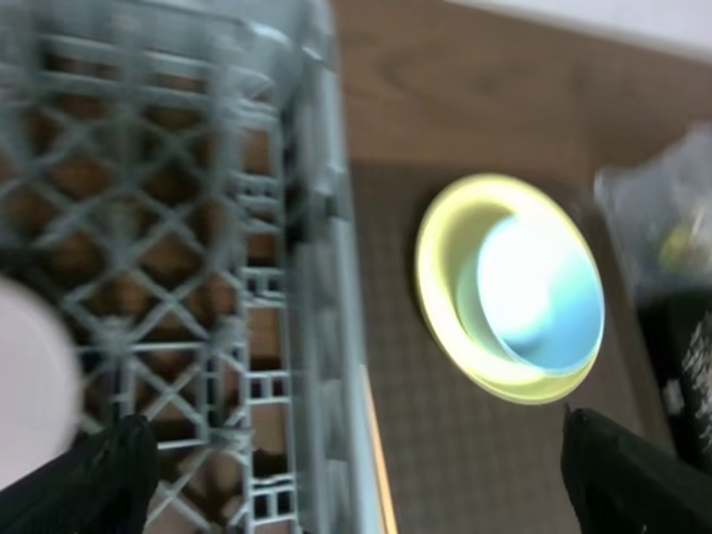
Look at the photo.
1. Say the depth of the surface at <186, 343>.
Around 28 cm.
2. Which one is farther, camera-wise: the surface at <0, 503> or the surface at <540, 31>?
The surface at <540, 31>.
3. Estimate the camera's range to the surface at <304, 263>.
Around 29 cm.
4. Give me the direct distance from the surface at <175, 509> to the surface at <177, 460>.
Around 3 cm.
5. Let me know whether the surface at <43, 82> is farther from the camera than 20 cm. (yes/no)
Yes.
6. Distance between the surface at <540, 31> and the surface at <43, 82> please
Around 50 cm.
